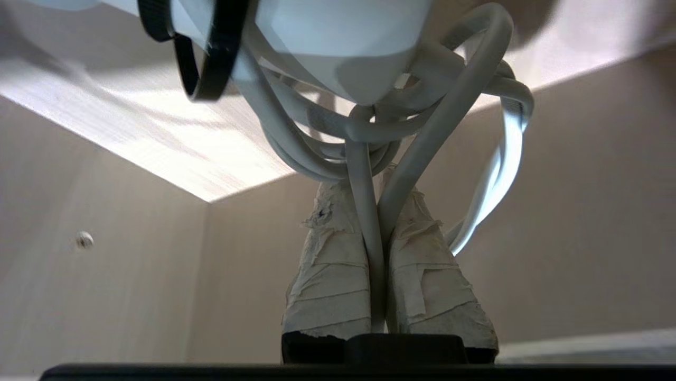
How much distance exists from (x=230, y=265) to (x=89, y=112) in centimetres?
12.2

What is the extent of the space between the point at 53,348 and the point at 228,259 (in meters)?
0.100

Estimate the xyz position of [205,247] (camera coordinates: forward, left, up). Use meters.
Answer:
(0.240, 0.093, -0.038)

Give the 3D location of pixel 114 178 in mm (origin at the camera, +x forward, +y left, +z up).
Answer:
(198, 131, 8)

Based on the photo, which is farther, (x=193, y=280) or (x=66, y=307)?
(x=193, y=280)

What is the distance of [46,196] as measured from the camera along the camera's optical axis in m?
0.169

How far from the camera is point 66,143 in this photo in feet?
0.593

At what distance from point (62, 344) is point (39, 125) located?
0.357ft

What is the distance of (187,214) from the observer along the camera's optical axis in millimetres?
237

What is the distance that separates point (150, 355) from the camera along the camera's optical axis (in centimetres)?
19.2

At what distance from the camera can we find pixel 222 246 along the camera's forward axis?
239mm

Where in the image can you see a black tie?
(210, 69)

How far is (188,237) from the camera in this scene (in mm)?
234

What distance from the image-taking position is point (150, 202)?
215mm

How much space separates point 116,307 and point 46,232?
0.052 meters

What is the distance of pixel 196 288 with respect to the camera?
0.748 feet

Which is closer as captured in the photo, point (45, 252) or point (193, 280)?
point (45, 252)
